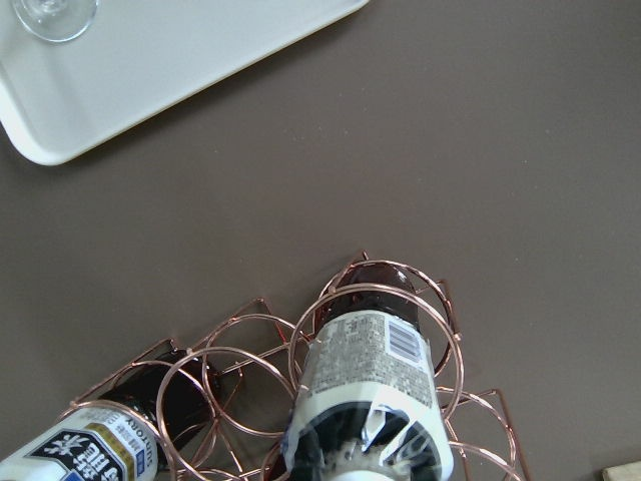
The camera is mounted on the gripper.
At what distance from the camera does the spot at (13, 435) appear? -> 42.7 cm.
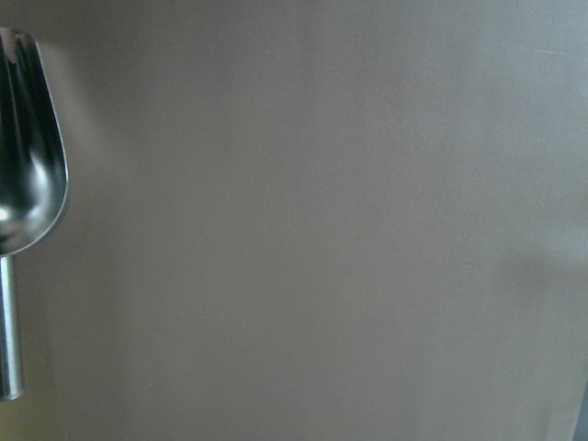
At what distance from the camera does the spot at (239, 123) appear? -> 31.0 cm.
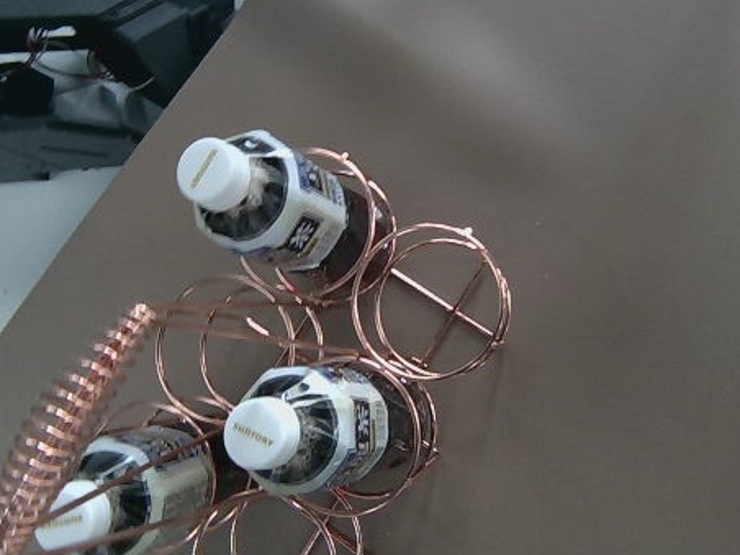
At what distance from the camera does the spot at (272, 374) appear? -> 37.8 cm.
